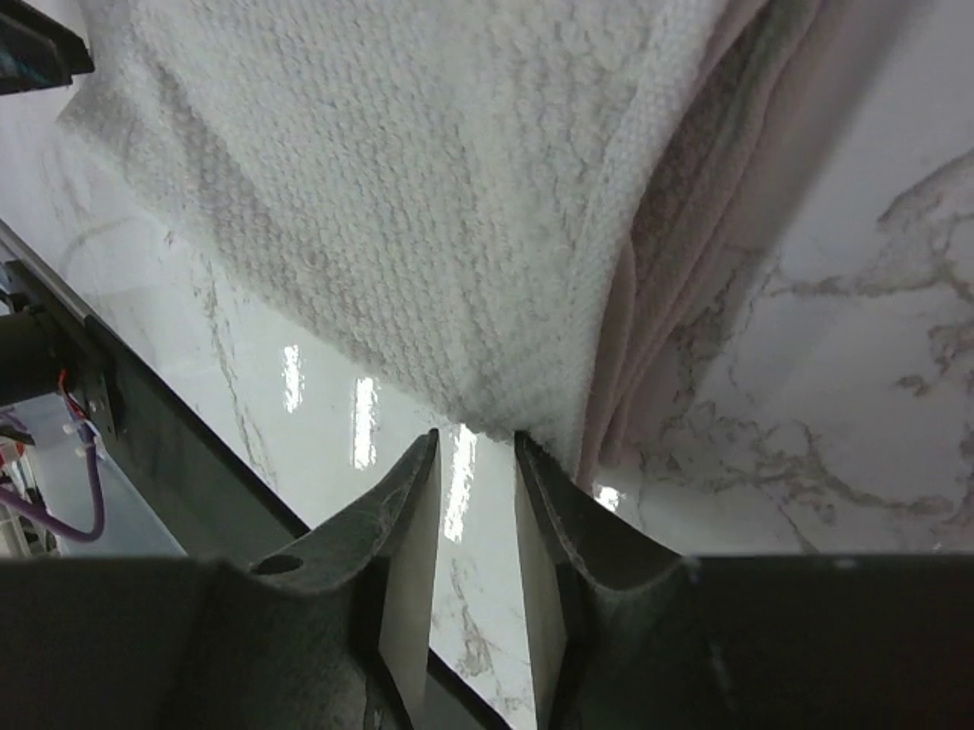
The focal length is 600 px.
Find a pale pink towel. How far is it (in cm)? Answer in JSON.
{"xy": [766, 49], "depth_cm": 9.1}
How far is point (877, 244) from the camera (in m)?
0.09
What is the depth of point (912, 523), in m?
0.10
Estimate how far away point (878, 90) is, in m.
0.09
